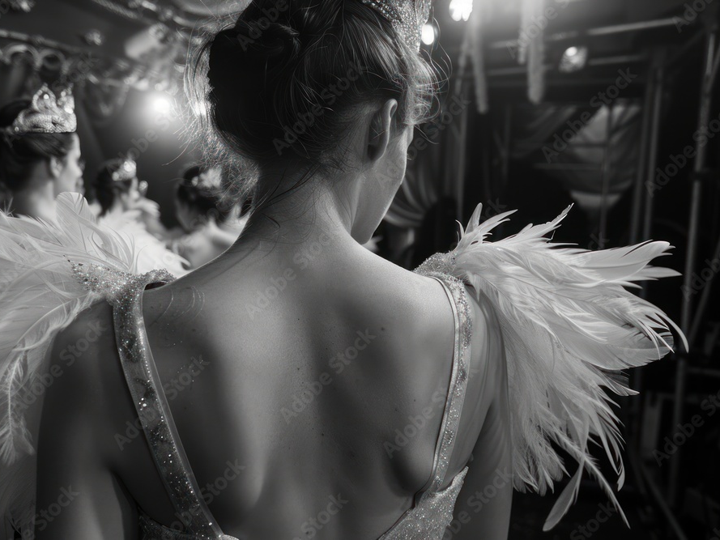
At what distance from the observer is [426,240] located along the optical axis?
242 cm

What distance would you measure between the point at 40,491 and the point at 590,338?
67 centimetres

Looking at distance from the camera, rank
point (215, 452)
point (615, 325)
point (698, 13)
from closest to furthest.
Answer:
point (215, 452)
point (615, 325)
point (698, 13)

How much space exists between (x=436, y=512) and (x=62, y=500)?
0.41 meters

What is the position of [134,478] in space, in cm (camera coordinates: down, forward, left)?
(22, 62, 23)

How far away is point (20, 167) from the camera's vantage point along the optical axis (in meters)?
2.11

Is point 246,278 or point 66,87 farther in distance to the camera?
point 66,87

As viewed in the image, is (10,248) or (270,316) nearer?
(270,316)

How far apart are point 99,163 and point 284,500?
6.95 ft

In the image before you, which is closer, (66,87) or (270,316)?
(270,316)

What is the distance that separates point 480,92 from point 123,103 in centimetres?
145

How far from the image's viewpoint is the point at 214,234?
2670mm

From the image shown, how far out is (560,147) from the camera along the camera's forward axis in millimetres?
2185

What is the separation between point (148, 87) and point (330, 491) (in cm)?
231

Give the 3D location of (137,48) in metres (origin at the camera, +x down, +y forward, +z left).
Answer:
(-0.91, 2.47, 0.92)

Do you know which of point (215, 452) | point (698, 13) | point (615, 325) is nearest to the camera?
point (215, 452)

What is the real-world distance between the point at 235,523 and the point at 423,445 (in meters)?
0.22

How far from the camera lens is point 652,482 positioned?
2.12 meters

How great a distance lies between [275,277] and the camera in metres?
0.64

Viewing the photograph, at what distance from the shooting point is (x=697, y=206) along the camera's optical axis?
200 cm

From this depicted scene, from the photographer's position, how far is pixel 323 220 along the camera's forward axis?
0.67m

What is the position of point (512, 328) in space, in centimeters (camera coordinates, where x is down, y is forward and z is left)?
(8, 79, -20)

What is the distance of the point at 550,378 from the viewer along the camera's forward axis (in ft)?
2.70
